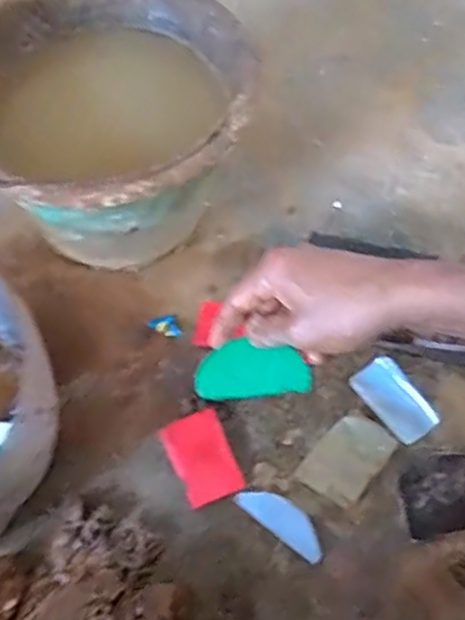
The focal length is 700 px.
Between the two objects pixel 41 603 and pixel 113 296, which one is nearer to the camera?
pixel 41 603

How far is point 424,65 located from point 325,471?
0.51 m

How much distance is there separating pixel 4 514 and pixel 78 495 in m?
0.10

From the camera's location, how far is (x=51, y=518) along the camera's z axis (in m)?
0.54

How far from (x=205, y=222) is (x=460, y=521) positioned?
35.6 cm

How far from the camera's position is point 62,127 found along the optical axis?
62.0 centimetres

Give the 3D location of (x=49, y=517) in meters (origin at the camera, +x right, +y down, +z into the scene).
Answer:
(-0.143, 0.162, 0.537)

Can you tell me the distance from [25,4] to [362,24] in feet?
1.37

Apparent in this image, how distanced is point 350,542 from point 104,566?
0.19 meters

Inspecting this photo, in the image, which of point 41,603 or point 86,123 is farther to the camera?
point 86,123

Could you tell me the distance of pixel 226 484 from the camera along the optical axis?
0.56 metres

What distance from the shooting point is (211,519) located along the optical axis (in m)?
0.54

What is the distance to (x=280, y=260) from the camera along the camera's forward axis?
1.558ft

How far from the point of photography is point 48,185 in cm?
50.7

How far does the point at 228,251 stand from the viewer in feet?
2.24

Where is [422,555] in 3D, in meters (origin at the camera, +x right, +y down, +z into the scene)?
(0.147, 0.190, 0.540)

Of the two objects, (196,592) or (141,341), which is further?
(141,341)

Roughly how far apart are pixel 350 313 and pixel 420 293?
45 mm

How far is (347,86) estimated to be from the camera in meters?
0.81

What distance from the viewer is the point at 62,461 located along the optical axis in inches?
22.22

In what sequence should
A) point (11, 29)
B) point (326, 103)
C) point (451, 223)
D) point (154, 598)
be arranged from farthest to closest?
point (326, 103)
point (451, 223)
point (11, 29)
point (154, 598)

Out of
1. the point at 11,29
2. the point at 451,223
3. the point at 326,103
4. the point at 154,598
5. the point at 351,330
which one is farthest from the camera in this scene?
the point at 326,103

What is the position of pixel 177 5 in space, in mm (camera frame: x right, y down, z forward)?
(-49, -273, 644)
